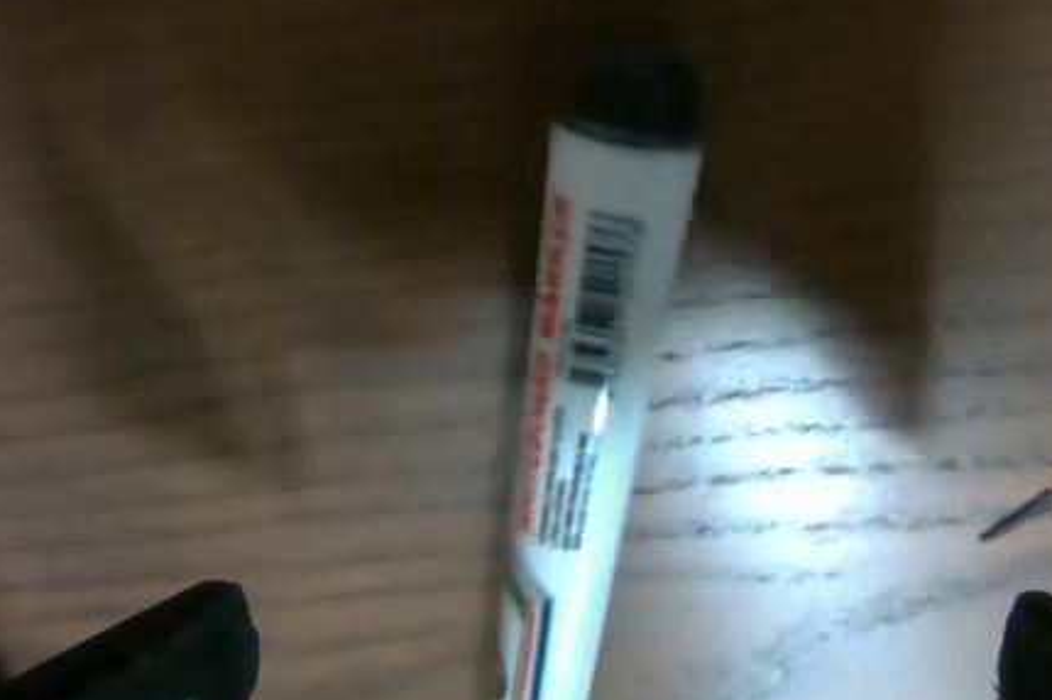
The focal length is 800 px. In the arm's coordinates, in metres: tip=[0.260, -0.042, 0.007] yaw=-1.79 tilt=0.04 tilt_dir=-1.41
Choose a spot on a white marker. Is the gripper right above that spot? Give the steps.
White marker: pixel (595, 397)
Where the gripper would land: (611, 580)
Error right in the image ~ -0.002 m
Error up in the image ~ 0.029 m
Image right, in the arm's axes = (cos(yaw), sin(yaw)) = (cos(-1.79), sin(-1.79)) = (-0.217, -0.976)
Image up, in the arm's axes = (-sin(yaw), cos(yaw)) = (0.976, -0.217)
Move = error right * image right + error up * image up = -0.002 * (-0.217, -0.976) + 0.029 * (0.976, -0.217) = (0.029, -0.004) m
Target = tip + move = (0.260, -0.042) + (0.029, -0.004) = (0.289, -0.046) m
Length of the move = sqrt(0.029**2 + (-0.004)**2) = 0.029 m
Lined up (within 0.02 m)? 0.029 >= 0.02, so no
